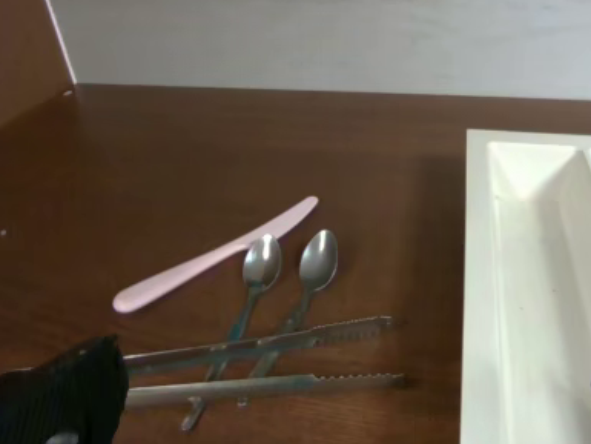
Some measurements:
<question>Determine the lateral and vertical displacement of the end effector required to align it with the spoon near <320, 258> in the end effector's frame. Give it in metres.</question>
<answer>0.031 left and 0.129 down</answer>
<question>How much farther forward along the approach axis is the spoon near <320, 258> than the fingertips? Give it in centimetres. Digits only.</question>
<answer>22.1</answer>
